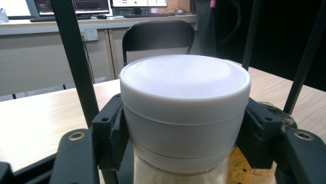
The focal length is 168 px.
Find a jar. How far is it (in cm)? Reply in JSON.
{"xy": [184, 111], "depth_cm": 5.6}
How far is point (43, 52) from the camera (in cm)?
123.7
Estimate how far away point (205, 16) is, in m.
1.426
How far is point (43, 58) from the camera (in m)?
1.253
